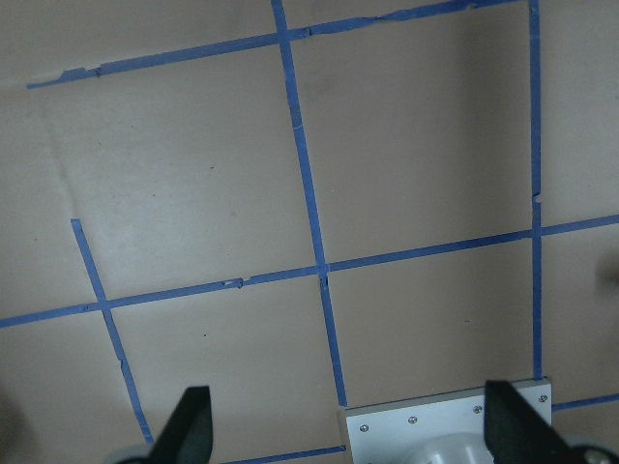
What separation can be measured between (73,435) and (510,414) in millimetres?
589

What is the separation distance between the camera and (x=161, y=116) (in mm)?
439

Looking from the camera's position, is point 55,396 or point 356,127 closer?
point 356,127

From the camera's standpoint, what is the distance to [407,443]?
0.56 meters

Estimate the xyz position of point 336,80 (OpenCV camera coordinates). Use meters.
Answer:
(0.024, -0.146, 0.434)

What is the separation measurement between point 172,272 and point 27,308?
0.558ft

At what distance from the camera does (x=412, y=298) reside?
1.672 feet

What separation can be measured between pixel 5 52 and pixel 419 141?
404 mm

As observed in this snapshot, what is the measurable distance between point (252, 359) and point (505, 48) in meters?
0.42

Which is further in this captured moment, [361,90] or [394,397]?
[394,397]

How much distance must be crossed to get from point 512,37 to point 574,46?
0.06m

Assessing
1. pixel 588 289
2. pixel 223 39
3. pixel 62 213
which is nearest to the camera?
pixel 223 39

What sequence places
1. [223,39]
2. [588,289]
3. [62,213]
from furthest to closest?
[588,289], [62,213], [223,39]

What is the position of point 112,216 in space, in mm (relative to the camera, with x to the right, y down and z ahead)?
(-207, -17, 468)

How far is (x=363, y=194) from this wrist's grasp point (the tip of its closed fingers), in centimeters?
32.8

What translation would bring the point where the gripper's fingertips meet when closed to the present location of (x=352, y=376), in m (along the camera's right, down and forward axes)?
(0.037, 0.116, 0.380)

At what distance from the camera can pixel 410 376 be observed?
543mm

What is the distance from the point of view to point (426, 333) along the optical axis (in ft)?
1.72

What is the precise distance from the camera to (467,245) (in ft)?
1.61

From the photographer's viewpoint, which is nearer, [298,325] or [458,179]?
[458,179]

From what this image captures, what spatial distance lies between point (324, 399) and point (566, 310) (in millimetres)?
303

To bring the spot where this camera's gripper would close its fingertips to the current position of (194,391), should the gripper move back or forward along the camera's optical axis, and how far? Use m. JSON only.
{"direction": "back", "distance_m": 0.018}

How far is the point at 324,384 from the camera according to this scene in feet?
1.78

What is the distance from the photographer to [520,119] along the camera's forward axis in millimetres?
451

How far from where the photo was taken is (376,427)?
0.55 m

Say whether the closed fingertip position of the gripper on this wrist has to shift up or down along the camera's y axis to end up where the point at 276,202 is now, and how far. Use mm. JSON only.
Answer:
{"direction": "up", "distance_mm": 89}

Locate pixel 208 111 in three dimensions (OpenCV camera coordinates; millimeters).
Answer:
(-101, -118, 439)
